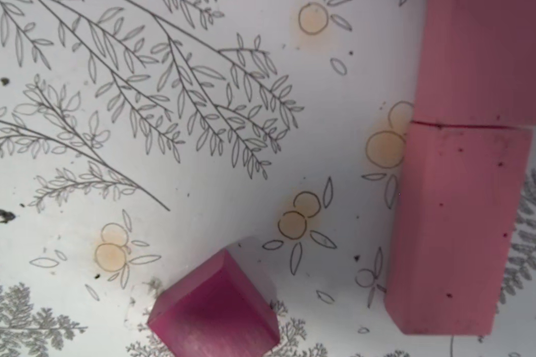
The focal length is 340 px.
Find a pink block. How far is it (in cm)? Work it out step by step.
Position in the image: (462, 177)
Edge pixels: (437, 334), (470, 128)
Apparent size = sqrt((470 - 437)^2 + (334 - 128)^2) = 209 px
True size ≈ 6.0 cm
Depth = focal length * true size / apparent size = 340 * 6.0 / 209 = 9.8 cm
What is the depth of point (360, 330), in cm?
12.5
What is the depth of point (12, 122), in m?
0.105
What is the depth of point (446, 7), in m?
0.090
